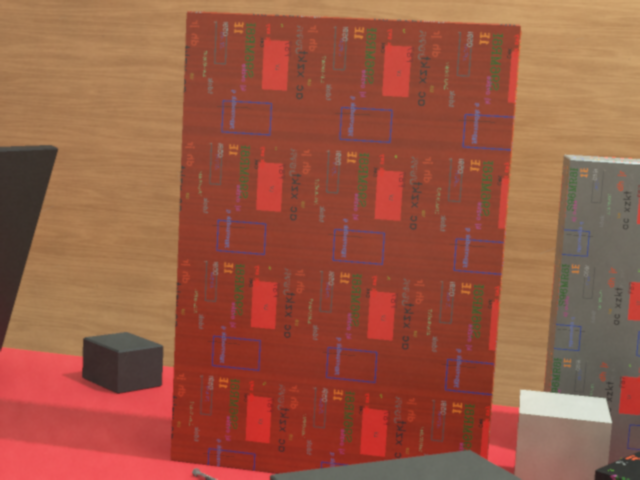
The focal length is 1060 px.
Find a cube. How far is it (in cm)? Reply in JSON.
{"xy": [561, 436], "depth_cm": 63.9}
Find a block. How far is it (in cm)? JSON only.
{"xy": [122, 362], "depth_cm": 82.0}
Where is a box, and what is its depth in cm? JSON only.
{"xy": [339, 238], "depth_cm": 64.2}
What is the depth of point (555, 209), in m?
1.05
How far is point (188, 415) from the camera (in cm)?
67.5
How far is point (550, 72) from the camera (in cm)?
103.3
